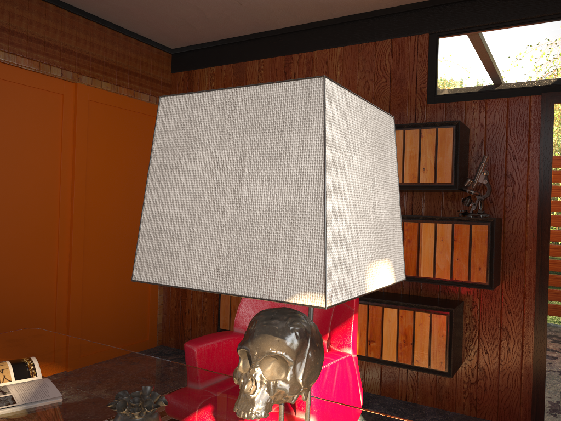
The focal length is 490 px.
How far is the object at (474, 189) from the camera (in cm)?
277.1
